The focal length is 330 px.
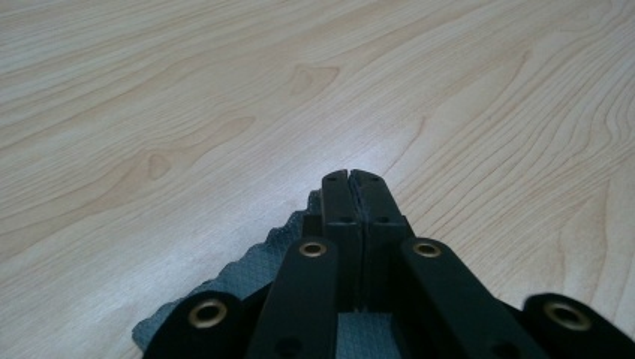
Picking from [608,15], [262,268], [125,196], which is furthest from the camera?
[608,15]

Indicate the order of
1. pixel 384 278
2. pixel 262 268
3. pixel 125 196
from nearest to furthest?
pixel 384 278 → pixel 262 268 → pixel 125 196

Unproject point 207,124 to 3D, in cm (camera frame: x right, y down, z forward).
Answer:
(-6.2, -3.1, 18.4)

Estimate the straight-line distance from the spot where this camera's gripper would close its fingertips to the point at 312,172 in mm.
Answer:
64

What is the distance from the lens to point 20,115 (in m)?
0.175

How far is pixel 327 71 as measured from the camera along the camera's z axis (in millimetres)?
212

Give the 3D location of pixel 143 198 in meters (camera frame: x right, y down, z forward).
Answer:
(-0.086, 0.009, 0.160)

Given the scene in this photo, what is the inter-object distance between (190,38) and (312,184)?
0.134m

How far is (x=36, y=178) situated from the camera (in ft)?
0.524

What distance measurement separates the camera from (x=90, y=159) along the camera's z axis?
16.7cm

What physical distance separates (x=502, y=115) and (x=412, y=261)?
180 mm

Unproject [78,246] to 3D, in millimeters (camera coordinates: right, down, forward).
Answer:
(-109, 30, 147)

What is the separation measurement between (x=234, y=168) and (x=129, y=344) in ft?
0.296

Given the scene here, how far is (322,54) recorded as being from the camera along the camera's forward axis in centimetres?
21.9

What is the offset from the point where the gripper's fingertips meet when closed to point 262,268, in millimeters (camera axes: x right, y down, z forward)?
(-32, 29, 20)

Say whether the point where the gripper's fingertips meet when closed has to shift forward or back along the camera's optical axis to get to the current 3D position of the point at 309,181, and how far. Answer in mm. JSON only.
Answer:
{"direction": "forward", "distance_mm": 59}

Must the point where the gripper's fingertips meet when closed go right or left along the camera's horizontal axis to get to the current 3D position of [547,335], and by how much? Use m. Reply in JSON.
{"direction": "right", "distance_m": 0.028}

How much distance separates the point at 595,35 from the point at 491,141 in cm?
15.9

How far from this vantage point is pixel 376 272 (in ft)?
0.265

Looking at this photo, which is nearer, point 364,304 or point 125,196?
point 364,304

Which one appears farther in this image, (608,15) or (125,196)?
(608,15)

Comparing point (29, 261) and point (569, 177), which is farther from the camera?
point (569, 177)

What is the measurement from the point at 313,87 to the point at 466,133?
0.098 m

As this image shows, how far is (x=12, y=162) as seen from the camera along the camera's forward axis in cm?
16.2

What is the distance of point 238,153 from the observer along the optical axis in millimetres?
177

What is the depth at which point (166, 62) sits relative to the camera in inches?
8.00
